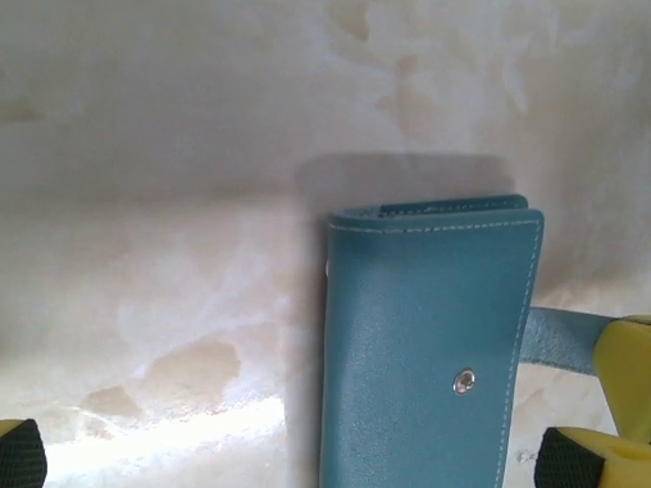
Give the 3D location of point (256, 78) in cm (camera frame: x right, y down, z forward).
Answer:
(-1.7, -4.1, 12.6)

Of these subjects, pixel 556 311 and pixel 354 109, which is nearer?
pixel 354 109

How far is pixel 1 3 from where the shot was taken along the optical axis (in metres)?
0.095

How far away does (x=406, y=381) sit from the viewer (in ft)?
0.480

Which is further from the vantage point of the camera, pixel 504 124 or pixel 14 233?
pixel 504 124

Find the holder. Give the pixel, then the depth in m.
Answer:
[423,378], 0.150 m

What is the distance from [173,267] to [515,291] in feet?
0.343

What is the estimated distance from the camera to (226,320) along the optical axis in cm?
13.2

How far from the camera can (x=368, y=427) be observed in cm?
14.4

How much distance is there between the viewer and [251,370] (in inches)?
5.48

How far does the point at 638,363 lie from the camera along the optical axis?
146 millimetres

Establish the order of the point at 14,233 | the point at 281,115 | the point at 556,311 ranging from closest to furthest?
the point at 14,233
the point at 281,115
the point at 556,311

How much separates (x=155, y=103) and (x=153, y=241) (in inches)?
1.26

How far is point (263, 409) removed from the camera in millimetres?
143

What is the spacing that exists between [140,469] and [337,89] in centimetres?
11.4

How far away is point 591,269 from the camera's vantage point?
21.6cm

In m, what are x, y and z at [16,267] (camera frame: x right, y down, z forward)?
(-0.067, 0.005, 0.104)

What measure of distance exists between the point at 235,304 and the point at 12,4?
0.271 ft
